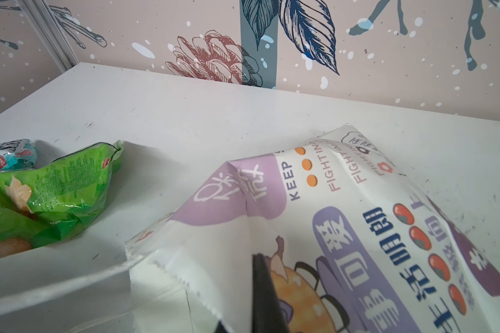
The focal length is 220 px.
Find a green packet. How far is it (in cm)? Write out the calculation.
Position in the image: (29, 209)
Edge pixels: (18, 170), (41, 246)
Apparent size = √((41 - 18)² + (246 - 170)²) = 79 px
Real size ≈ 9.6 cm
Depth = focal length · real size / apparent size = 220 · 9.6 / 79 = 26.7 cm
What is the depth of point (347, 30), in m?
0.442
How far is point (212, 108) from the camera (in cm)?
50.1
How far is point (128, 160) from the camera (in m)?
0.405
